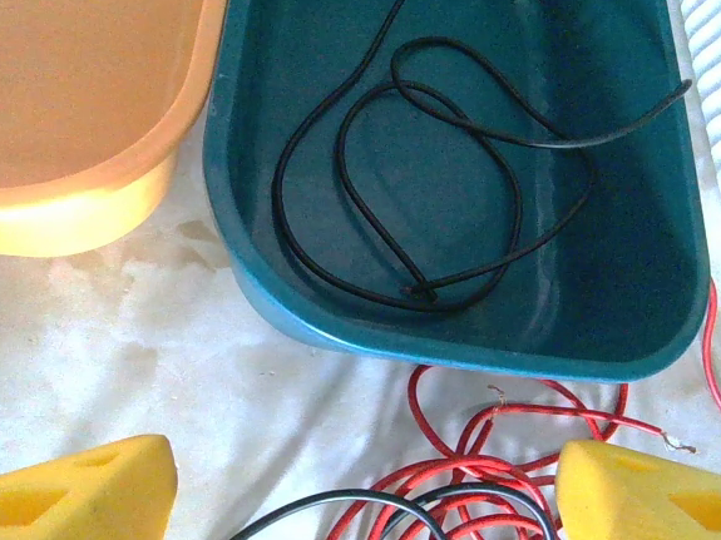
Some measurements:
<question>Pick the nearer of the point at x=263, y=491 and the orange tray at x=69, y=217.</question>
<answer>The orange tray at x=69, y=217</answer>
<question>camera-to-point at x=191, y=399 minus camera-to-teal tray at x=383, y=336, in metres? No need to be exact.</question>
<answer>Roughly 0.04 m</answer>
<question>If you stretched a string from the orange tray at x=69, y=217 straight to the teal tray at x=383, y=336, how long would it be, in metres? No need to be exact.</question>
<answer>Roughly 0.08 m</answer>
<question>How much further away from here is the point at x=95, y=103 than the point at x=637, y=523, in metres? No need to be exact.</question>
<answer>Roughly 0.11 m</answer>
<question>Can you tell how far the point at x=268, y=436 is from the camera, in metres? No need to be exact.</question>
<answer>Roughly 0.16 m</answer>
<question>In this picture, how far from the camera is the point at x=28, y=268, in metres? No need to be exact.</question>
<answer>Roughly 0.16 m</answer>
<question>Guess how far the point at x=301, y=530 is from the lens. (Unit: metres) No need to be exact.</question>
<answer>Roughly 0.16 m</answer>
